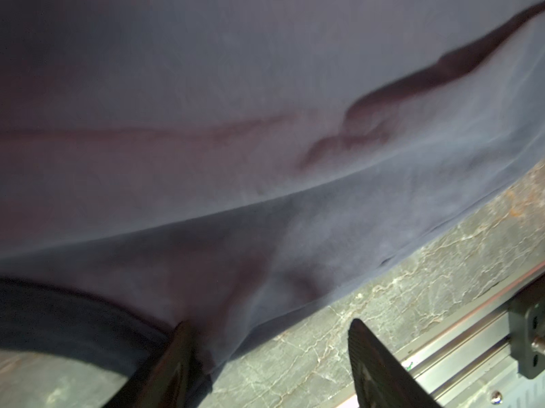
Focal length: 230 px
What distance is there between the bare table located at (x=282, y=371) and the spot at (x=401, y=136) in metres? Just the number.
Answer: 0.124
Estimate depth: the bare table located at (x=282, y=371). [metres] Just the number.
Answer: 0.121
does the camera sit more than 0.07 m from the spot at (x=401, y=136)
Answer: Yep
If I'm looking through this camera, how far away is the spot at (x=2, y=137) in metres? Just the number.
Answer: 0.072
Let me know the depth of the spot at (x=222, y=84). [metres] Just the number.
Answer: 0.086
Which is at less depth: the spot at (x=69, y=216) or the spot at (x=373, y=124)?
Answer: spot at (x=69, y=216)
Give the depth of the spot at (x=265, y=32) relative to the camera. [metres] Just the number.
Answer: 0.086
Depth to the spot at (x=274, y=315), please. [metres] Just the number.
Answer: 0.111
